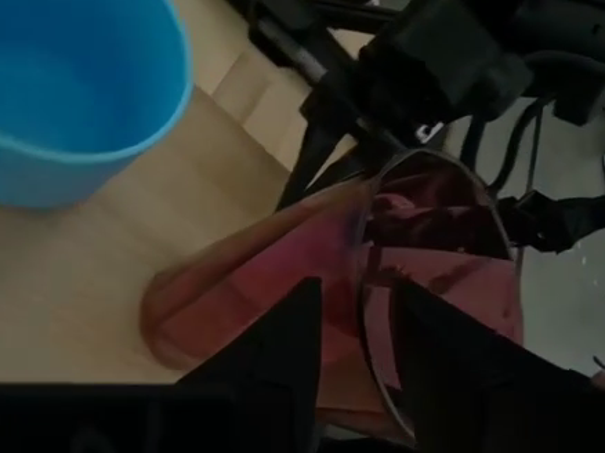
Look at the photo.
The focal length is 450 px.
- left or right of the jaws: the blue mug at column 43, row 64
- Left.
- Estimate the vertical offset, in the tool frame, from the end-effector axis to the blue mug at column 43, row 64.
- Up 2.2 inches.
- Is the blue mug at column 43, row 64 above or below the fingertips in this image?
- Above.
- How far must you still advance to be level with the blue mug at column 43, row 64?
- 4.9 inches.
